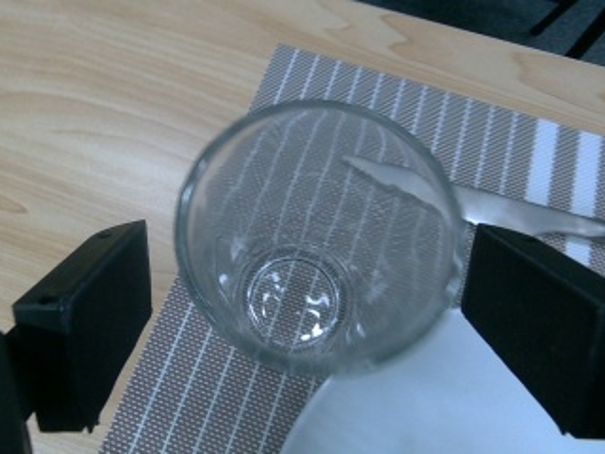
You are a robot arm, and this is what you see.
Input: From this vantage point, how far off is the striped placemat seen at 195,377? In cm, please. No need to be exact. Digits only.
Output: 18
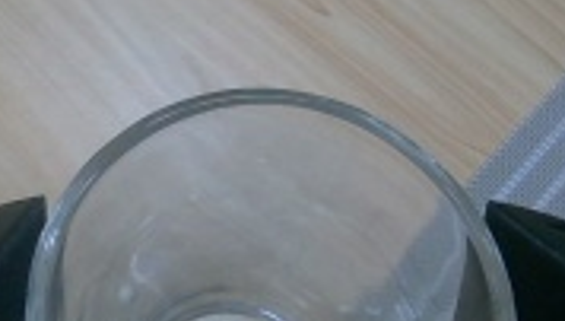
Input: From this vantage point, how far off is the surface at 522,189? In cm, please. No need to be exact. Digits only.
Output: 27
